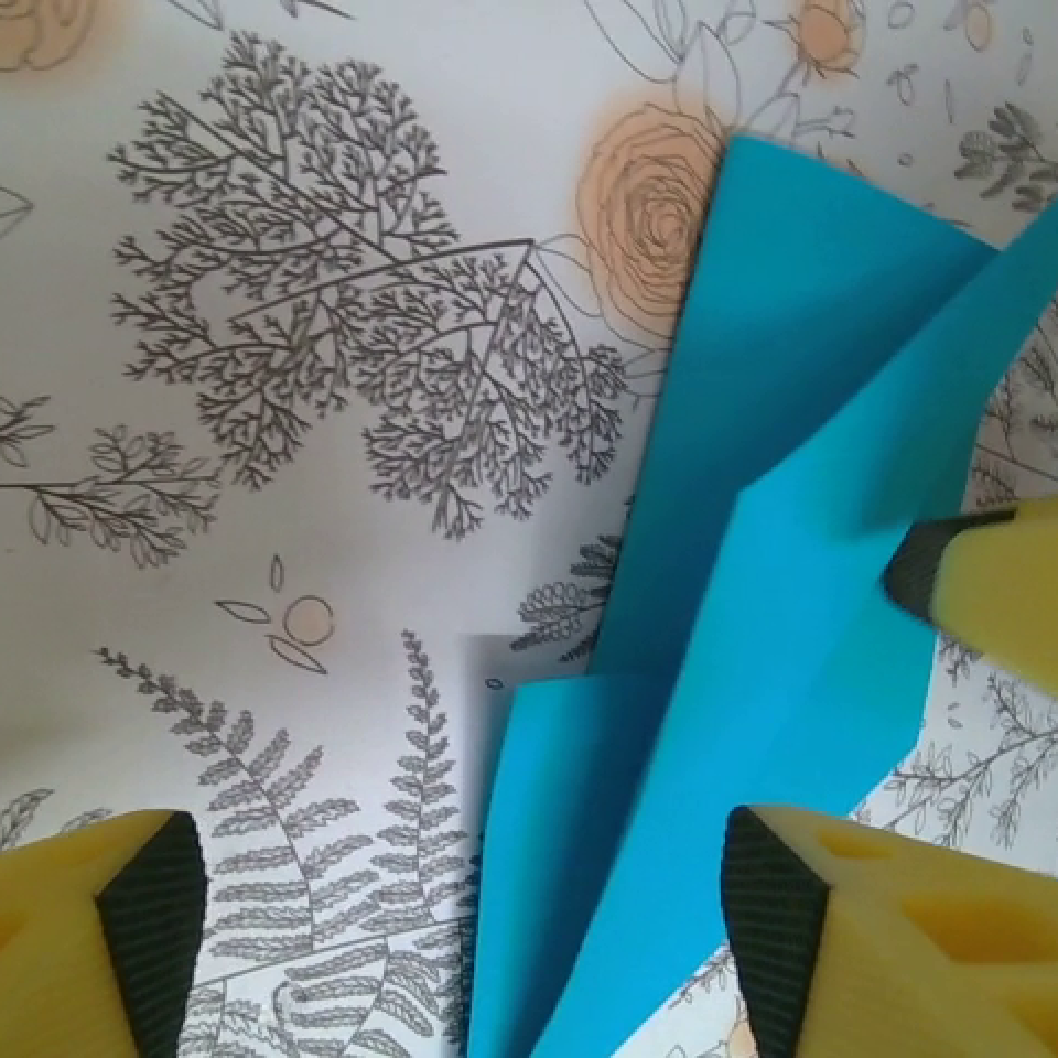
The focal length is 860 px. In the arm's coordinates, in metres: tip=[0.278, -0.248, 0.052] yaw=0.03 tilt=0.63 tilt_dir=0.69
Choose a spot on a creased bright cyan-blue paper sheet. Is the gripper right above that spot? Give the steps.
Creased bright cyan-blue paper sheet: at (851, 329)
Spot straight below the gripper: (332, 746)
Offset right in the image: about 0.100 m
Offset up in the image: about 0.065 m
Image right, in the arm's axes = (cos(yaw), sin(yaw)) = (cos(0.03), sin(0.03)) = (1.000, 0.030)
Image up, in the arm's axes = (-sin(yaw), cos(yaw)) = (-0.030, 1.000)
Move = offset right * image right + offset up * image up = 0.100 * (1.000, 0.030) + 0.065 * (-0.030, 1.000) = (0.098, 0.068) m
Target = tip + move = (0.278, -0.248) + (0.098, 0.068) = (0.376, -0.180) m
Distance to move = sqrt(0.098^2 + 0.068^2) = 0.119 m
Lined up (within 0.02 m)? 0.119 >= 0.02, so no
